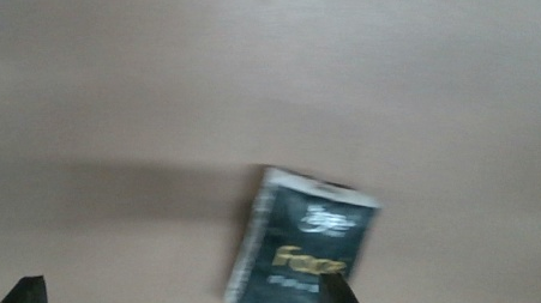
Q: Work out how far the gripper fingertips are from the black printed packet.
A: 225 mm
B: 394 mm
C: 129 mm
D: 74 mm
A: D
